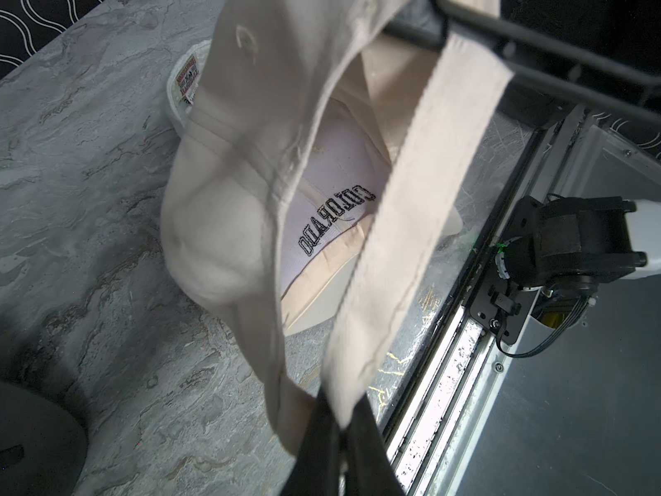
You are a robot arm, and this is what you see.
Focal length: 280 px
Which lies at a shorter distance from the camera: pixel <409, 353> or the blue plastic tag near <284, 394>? This photo doesn't show any blue plastic tag.
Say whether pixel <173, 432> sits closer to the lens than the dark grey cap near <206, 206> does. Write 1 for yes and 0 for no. I'd need a view that shows the dark grey cap, and this one doesn't.
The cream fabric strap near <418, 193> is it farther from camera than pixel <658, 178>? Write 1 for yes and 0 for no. 0
